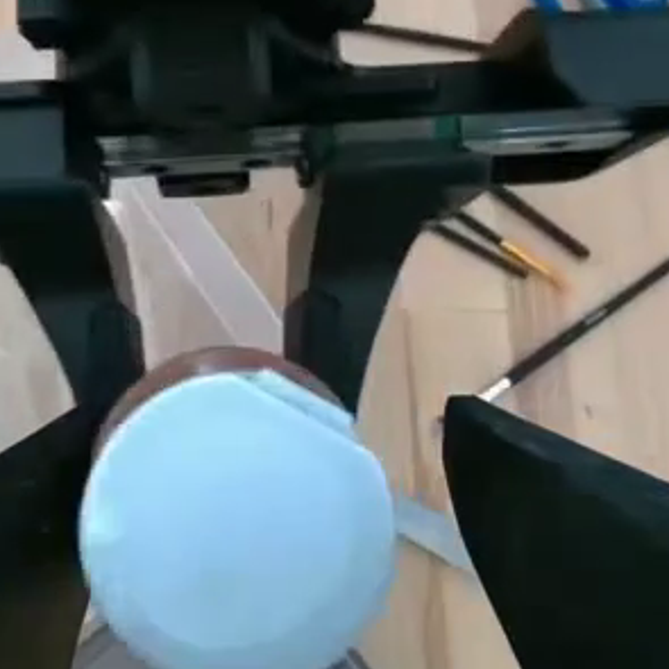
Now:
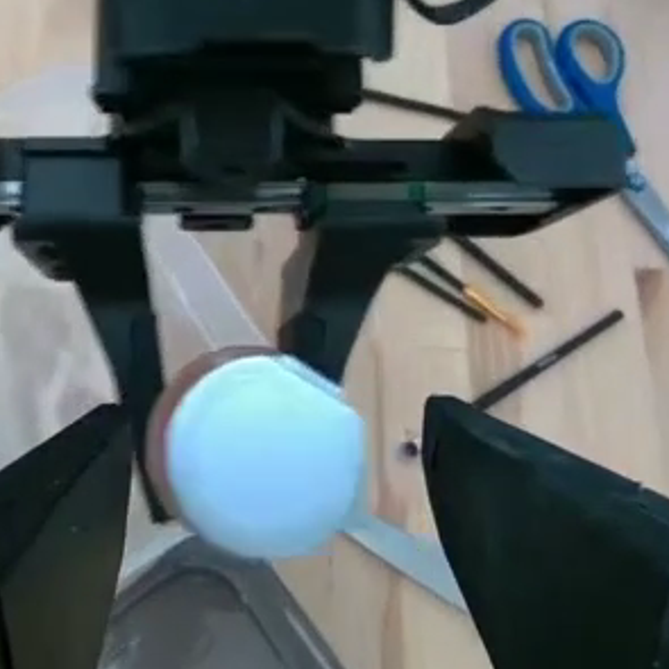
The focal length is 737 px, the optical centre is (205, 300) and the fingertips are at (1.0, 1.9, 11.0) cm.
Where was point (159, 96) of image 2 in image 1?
[104, 19]
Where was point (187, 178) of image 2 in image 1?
[155, 127]
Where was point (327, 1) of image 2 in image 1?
out of view
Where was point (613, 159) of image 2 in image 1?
out of view
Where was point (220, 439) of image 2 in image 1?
[170, 482]
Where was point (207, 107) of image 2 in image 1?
[163, 27]
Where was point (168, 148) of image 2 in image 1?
[121, 88]
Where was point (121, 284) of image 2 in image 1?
[72, 270]
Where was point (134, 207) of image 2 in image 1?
[87, 169]
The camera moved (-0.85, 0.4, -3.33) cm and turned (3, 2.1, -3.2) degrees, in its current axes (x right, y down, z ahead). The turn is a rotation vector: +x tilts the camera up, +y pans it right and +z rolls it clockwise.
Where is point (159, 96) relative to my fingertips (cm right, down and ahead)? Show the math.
Match in image 1: (104, 19)
Lens distortion: small
Corrected for the turn = (104, 19) rotated by (-3, -2.1, 3.2) degrees = (93, 55)
Parallax in x = 93 - 159 = -66 px
Pixels from centre = 93 - 205 = -112 px
Depth = (focal length * move right - pixels from centre * move ahead) / parallax = (737 * (-0.85) - (-112) * (-3.33)) / (-66) = (-626.45 - 372.96) / (-66) = -999.41 / (-66) = 15.1 cm
Right of the camera = (x - centre x) * depth / focal length = (159 - 205) * 15.1 / 737 = -0.9 cm
Down from the camera = (y - centre y) * depth / focal length = (96 - 300) * 15.1 / 737 = -4.2 cm
From the fingertips = (right, down, depth) - fingertips = (-0.9, -4.2, 15.1) - (1.0, 1.9, 11.0) = (-1.9, -6.1, 4.1) cm
Would the fingertips close on that exact spot? no
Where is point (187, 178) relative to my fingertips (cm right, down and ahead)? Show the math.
Match in image 1: (155, 127)
Lens distortion: small
Corrected for the turn = (155, 127) rotated by (-3, -2.1, 3.2) degrees = (137, 164)
Parallax in x = 137 - 187 = -50 px
Pixels from centre = 137 - 205 = -68 px
Depth = (focal length * move right - pixels from centre * move ahead) / parallax = (737 * (-0.85) - (-68) * (-3.33)) / (-50) = (-626.45 - 226.44) / (-50) = -852.89 / (-50) = 17.1 cm
Right of the camera = (x - centre x) * depth / focal length = (187 - 205) * 17.1 / 737 = -0.4 cm
Down from the camera = (y - centre y) * depth / focal length = (178 - 300) * 17.1 / 737 = -2.8 cm
From the fingertips = (right, down, depth) - fingertips = (-0.4, -2.8, 17.1) - (1.0, 1.9, 11.0) = (-1.4, -4.7, 6.1) cm
Would the fingertips close on that exact spot? no
